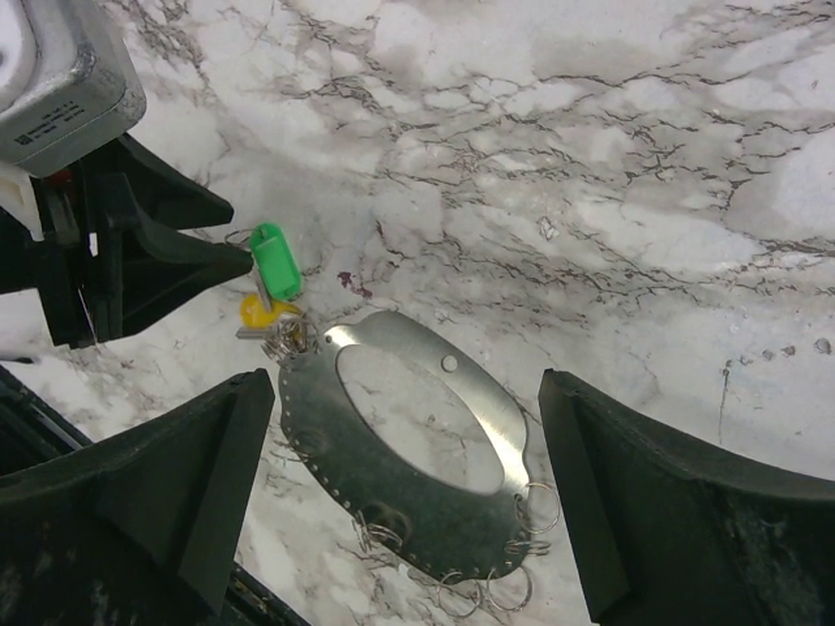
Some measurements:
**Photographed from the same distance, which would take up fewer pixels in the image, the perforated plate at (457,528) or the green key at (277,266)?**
the green key

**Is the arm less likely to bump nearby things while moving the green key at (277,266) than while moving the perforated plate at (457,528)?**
yes

